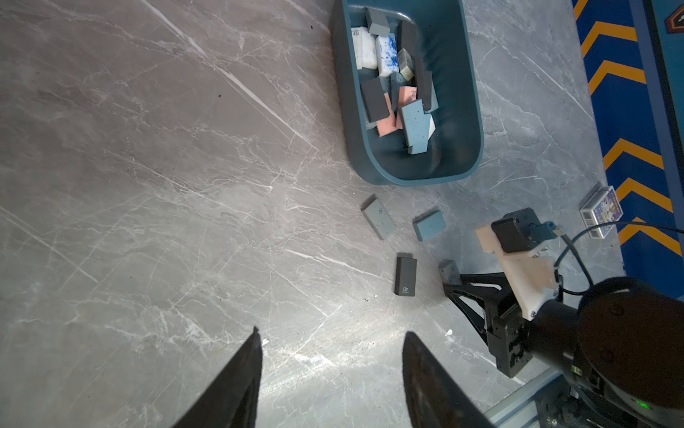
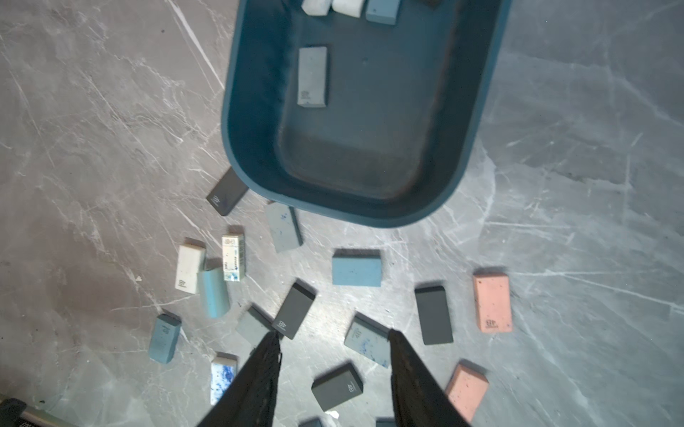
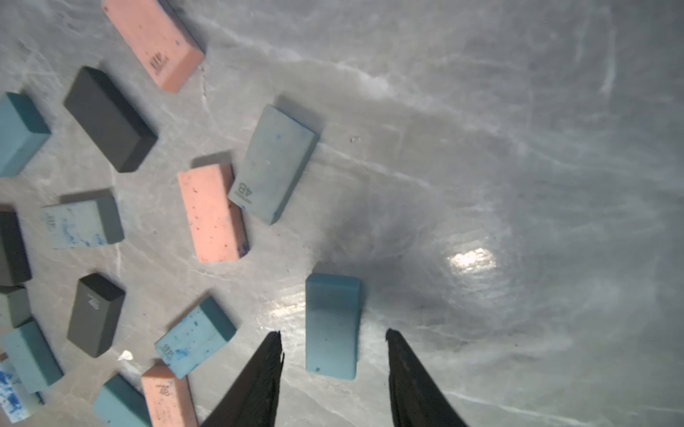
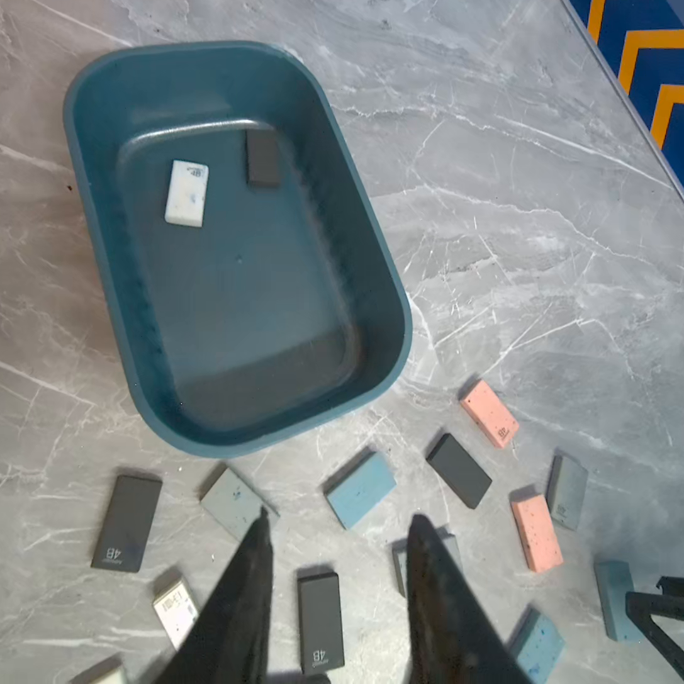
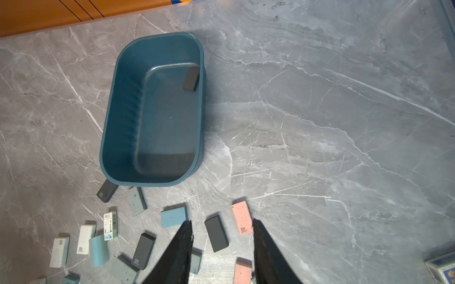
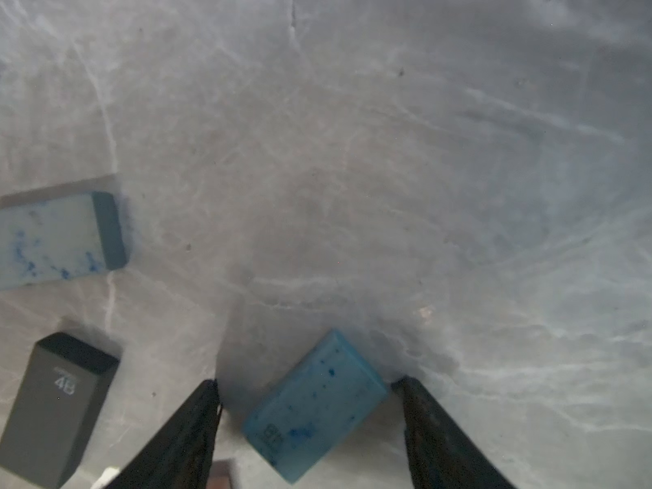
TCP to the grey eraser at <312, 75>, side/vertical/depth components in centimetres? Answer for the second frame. left: 2.1 cm, up: 9.1 cm and forward: 17.1 cm
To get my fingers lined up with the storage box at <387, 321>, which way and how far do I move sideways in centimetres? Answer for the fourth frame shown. right: 2.9 cm
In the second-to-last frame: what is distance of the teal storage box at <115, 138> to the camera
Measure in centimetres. ~27.9 cm
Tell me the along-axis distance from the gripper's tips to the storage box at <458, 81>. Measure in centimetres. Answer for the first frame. ~27.6 cm
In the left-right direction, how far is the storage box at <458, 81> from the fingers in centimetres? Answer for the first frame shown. right: 15.8 cm
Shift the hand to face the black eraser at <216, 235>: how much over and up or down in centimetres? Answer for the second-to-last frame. left: 1.1 cm and down: 15.4 cm
